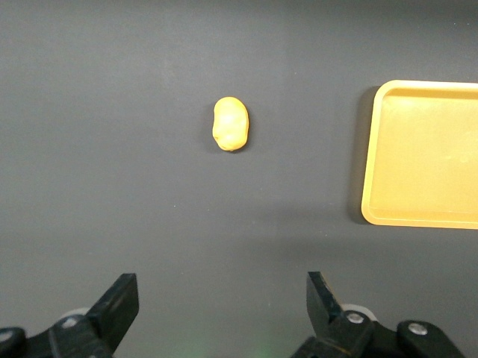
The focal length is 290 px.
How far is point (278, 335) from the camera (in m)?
0.624
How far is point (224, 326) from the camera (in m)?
0.623
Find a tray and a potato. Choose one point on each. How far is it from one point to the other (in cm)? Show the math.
Tray: pixel (371, 150), depth ~ 53.0 cm
Potato: pixel (229, 125), depth ~ 51.0 cm
Difference across the image ~ 26.3 cm
Depth difference = 53.0 - 51.0 = 2.0 cm
Distance = sqrt(difference across the image**2 + depth difference**2) = sqrt(26.3**2 + 2.0**2) = 26.4 cm
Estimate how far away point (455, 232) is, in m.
0.574
